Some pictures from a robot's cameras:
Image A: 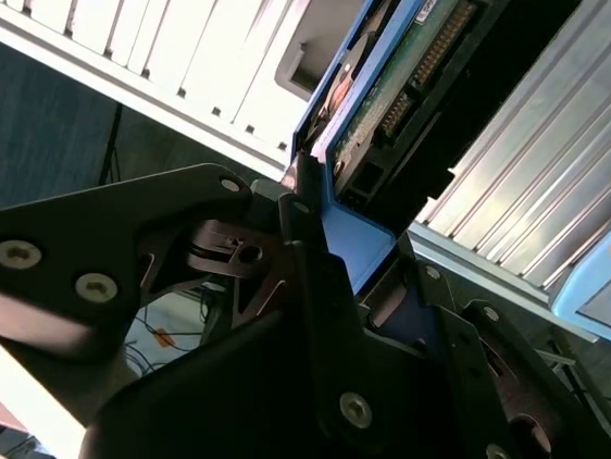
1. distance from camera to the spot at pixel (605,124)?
About 461 mm from the camera.
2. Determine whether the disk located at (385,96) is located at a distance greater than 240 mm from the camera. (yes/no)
no
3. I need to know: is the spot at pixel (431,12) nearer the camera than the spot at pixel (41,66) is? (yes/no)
yes
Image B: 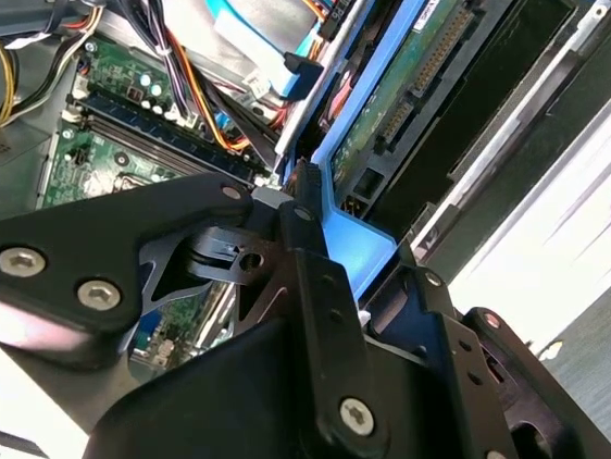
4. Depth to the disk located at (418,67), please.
Around 133 mm.
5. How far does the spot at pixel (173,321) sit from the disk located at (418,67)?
About 374 mm apart.
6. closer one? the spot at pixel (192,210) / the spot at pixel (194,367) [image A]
The spot at pixel (194,367) is closest.
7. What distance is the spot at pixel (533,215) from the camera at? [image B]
386 mm, roughly.
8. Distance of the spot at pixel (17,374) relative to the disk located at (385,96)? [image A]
Best guess: 112 mm.
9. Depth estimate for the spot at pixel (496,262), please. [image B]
About 412 mm.
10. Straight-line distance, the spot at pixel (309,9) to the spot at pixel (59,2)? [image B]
~159 mm
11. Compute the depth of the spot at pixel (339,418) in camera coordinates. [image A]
The camera is 64 mm from the spot at pixel (339,418).
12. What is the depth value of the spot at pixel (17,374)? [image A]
Roughly 65 mm from the viewpoint.
